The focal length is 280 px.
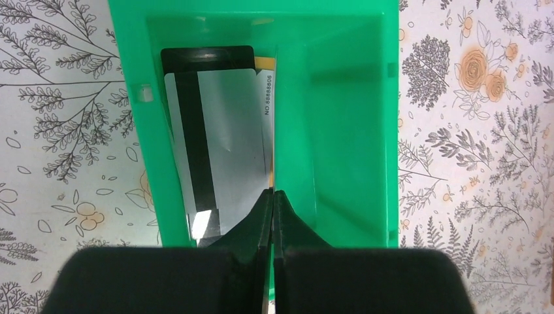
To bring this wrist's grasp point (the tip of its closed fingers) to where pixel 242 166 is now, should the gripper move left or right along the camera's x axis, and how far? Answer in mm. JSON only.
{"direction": "left", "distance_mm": 21}

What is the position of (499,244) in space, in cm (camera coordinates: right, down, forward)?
(27.3, 10.4, 34.3)

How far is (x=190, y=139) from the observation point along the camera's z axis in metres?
0.166

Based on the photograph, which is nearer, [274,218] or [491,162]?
[274,218]

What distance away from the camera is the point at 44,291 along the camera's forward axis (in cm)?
16.7

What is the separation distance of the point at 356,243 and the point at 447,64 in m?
0.190

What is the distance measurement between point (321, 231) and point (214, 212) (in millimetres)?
85

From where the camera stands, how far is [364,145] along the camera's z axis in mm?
151

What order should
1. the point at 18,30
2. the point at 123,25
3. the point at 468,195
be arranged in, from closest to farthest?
the point at 123,25 → the point at 18,30 → the point at 468,195

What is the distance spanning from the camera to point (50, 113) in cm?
15.1

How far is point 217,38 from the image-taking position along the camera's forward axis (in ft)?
0.470

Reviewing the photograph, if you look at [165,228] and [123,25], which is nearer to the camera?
[123,25]

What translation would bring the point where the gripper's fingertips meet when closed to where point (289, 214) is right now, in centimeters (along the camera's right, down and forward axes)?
(0.6, 0.2, -4.4)

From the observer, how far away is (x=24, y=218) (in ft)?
0.512

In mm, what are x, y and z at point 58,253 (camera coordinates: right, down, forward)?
(-131, 56, 166)

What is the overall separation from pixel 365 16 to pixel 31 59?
0.551 ft

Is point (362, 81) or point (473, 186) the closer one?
point (362, 81)

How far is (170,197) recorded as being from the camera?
0.375 ft

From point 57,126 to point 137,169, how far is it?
0.153ft

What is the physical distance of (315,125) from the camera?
19.4 cm

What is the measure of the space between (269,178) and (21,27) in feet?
0.508

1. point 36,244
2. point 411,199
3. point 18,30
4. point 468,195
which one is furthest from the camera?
point 468,195

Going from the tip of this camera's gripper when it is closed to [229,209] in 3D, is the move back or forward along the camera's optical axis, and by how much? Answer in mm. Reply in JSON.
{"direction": "forward", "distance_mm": 34}

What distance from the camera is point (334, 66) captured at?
0.162 m

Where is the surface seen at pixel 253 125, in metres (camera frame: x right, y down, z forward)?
(-0.016, -0.022, 0.178)

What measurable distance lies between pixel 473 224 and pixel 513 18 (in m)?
0.217

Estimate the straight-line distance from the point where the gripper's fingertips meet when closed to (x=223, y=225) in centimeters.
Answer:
5.4
